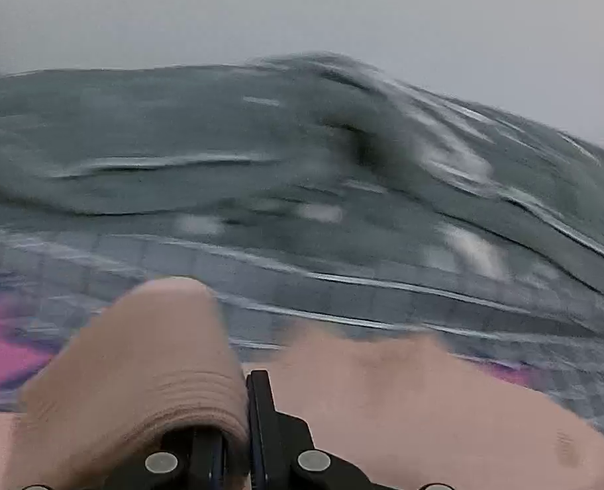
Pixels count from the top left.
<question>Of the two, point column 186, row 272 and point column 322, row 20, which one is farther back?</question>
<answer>Between point column 322, row 20 and point column 186, row 272, the one that lies farther from the camera is point column 322, row 20.</answer>
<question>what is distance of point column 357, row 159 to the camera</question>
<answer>Looking through the camera, point column 357, row 159 is about 38.6 cm away.</answer>
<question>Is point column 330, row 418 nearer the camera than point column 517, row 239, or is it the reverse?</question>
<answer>Point column 330, row 418 and point column 517, row 239 differ in depth, and the closer of them is point column 330, row 418.</answer>
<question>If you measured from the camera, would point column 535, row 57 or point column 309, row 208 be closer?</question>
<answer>Measured from the camera, the closer of point column 535, row 57 and point column 309, row 208 is point column 309, row 208.</answer>
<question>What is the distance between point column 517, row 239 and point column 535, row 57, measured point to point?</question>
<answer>Measured point to point, point column 517, row 239 and point column 535, row 57 are 46.5 cm apart.</answer>
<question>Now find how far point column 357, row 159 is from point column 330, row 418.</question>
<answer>Measured in 3D, the distance from point column 330, row 418 to point column 357, row 159 is 24.0 cm.</answer>
